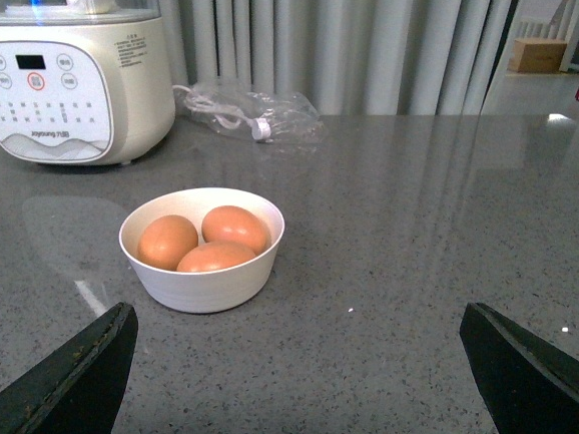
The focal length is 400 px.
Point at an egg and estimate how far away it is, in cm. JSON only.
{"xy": [225, 224], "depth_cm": 30.0}
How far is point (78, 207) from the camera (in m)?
0.41
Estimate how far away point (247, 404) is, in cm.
21.5
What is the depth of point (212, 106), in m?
0.65
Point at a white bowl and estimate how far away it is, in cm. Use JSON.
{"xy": [210, 292], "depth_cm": 25.3}
